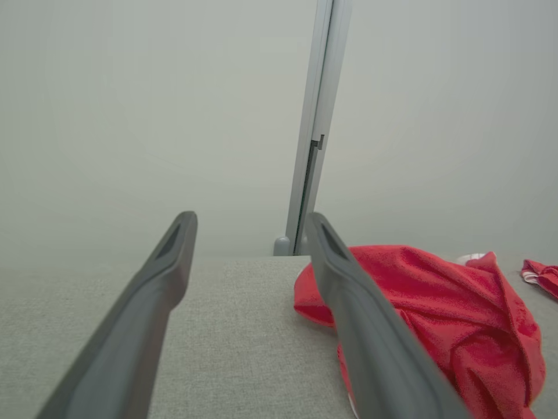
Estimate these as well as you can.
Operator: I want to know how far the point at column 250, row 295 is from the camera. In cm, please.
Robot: 34.0
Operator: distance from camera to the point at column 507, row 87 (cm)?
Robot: 68.3
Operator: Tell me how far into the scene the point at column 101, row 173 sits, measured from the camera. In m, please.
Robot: 0.571
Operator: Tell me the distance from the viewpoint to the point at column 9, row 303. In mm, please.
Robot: 282
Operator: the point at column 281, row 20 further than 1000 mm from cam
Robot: No
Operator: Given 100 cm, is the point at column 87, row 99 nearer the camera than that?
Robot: Yes
